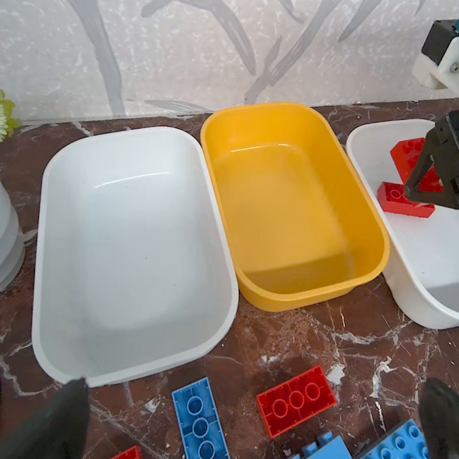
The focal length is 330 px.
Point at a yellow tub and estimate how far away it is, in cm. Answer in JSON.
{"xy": [306, 235], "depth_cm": 40.2}
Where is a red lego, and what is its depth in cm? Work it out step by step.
Position in the image: (300, 397)
Endpoints: (263, 417), (329, 385)
Apparent size = √((329 − 263)² + (417 − 385)²) = 73 px
Physical size ≈ 6.4 cm
Distance = focal length × physical size / apparent size = 330 × 6.4 / 73 = 28.9 cm
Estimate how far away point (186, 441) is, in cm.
26.8
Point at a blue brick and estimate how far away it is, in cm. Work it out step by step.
Position in the image: (198, 417)
Endpoints: (181, 436), (221, 425)
Apparent size = √((221 − 181)² + (436 − 425)²) = 41 px
Physical size ≈ 3.3 cm
Distance = focal length × physical size / apparent size = 330 × 3.3 / 41 = 26.6 cm
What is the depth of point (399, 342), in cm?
34.6
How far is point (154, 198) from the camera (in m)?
0.405
